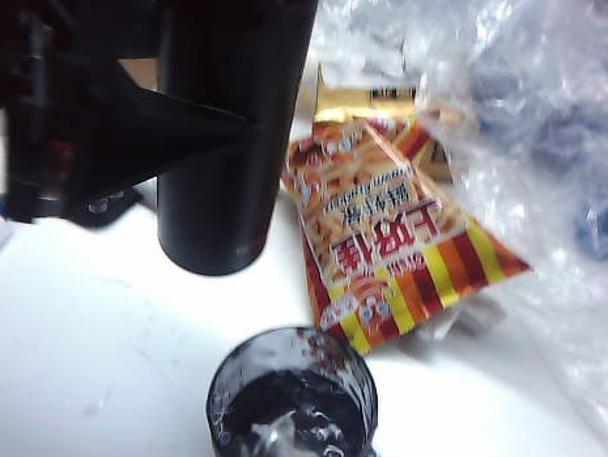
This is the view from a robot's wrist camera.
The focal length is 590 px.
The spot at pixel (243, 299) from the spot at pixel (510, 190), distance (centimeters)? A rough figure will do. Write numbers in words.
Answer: Twenty centimetres.
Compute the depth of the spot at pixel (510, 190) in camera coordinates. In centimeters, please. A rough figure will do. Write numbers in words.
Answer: Thirty-eight centimetres.
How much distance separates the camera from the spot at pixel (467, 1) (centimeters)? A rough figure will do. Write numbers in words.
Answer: Forty-one centimetres.
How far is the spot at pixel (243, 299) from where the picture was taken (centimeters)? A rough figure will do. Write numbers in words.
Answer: Forty-three centimetres.
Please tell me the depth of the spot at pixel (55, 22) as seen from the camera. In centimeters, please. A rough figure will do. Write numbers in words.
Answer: Twenty-one centimetres.
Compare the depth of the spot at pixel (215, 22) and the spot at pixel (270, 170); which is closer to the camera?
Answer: The spot at pixel (215, 22).
